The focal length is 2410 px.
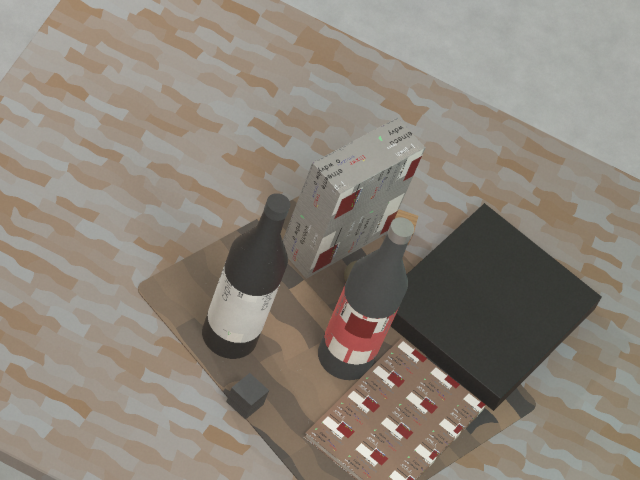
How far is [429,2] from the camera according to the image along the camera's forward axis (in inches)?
184.73

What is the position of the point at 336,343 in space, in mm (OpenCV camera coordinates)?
(22, 137, 3185)

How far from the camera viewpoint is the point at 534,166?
3.537m

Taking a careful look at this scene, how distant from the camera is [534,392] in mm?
3299

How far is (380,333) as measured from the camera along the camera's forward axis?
315.5 cm

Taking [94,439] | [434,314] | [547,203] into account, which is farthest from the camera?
[547,203]

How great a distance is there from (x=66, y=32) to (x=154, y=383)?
0.598 metres

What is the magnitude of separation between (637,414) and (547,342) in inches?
6.29

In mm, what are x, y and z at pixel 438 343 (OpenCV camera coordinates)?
(160, 140, 3263)

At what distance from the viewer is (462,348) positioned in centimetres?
326.8

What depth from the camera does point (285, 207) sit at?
2995 millimetres

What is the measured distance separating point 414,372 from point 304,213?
26.1cm

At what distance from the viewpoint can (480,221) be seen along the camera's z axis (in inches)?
134.05

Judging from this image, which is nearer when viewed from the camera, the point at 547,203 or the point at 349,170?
the point at 349,170

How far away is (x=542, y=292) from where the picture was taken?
335.7cm

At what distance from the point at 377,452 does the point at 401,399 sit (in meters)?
0.094

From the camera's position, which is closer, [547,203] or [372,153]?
[372,153]
